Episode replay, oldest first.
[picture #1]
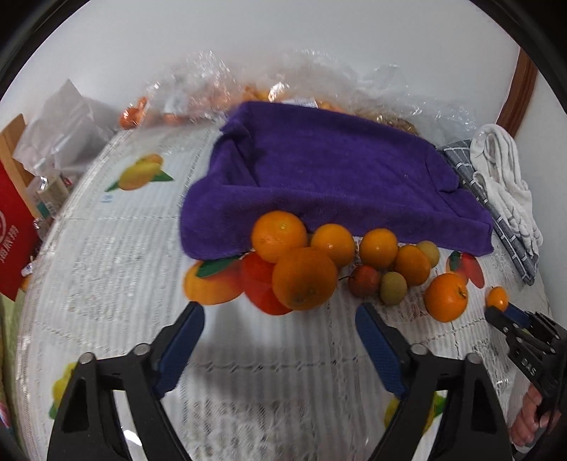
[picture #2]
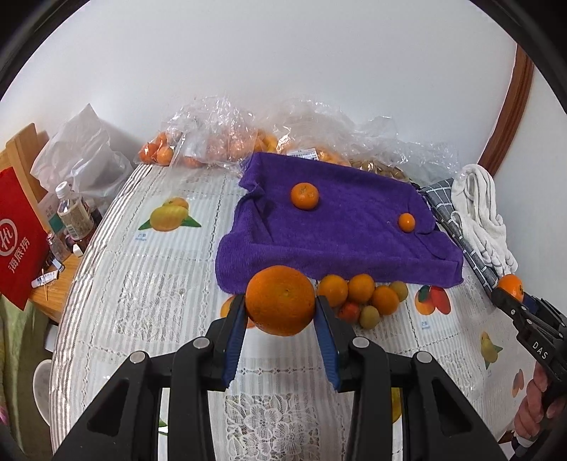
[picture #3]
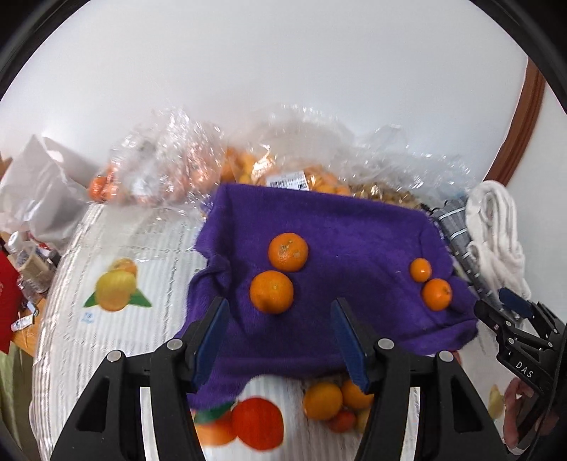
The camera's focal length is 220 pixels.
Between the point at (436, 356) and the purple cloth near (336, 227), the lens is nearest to the point at (436, 356).
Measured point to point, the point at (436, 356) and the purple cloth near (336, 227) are 24 centimetres apart.
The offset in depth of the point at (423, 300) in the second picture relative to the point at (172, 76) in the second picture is -6 centimetres.
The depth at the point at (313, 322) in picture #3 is 20 centimetres.
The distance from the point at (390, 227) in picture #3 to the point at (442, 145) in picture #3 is 28 centimetres.
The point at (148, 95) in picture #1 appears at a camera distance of 23 centimetres.
